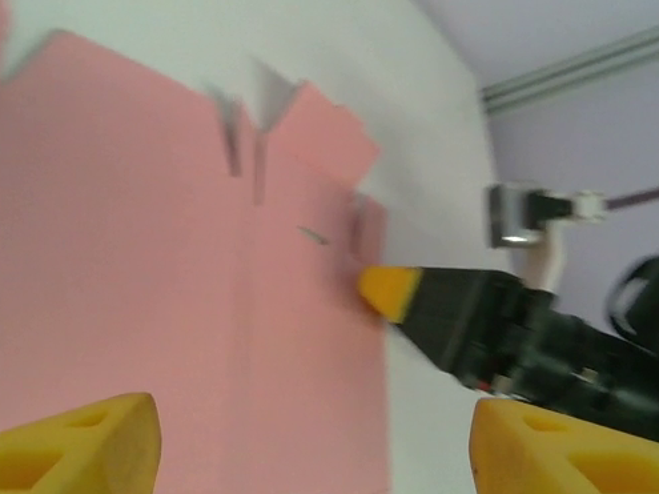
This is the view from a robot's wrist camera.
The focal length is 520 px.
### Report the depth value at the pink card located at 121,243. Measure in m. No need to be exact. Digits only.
0.21

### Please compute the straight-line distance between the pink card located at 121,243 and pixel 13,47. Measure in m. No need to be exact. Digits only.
0.08

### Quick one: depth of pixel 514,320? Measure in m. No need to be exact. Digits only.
0.29

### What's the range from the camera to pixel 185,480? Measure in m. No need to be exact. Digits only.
0.21

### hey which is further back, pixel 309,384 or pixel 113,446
pixel 309,384

